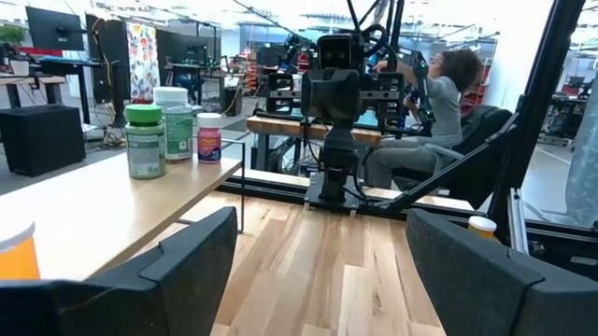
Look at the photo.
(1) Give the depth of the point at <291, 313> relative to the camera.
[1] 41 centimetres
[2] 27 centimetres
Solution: 1
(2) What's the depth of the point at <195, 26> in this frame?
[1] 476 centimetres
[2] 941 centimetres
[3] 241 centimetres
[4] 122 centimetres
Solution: 1
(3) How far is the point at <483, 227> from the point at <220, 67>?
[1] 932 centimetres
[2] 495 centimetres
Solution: 2
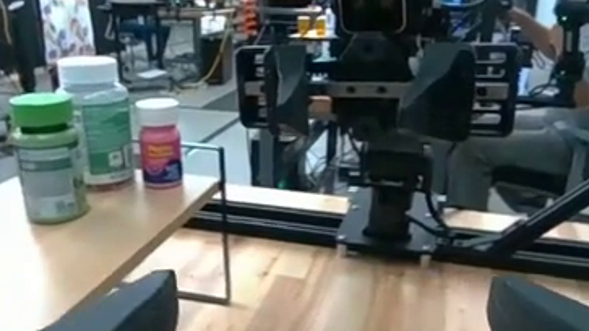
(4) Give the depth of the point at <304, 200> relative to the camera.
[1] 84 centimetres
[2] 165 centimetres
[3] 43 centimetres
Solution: 1
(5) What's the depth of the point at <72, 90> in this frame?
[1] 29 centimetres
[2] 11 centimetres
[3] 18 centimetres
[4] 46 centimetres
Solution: 4
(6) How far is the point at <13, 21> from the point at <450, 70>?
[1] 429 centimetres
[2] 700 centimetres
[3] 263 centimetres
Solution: 1
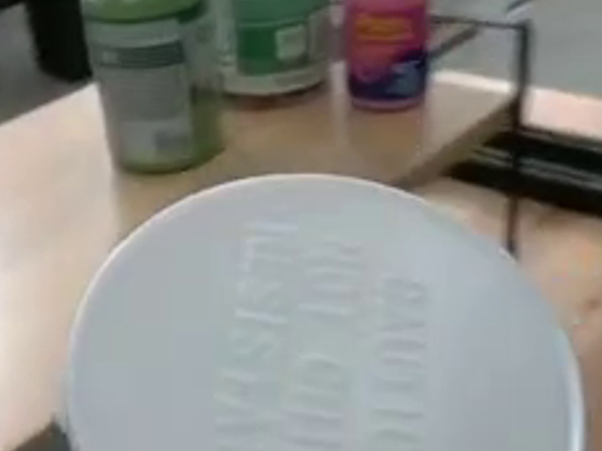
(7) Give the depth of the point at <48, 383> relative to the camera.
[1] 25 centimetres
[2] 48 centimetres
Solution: 1
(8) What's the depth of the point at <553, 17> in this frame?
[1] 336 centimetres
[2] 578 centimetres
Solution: 1
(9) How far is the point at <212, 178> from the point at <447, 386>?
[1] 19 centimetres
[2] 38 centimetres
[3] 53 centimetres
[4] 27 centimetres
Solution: 4
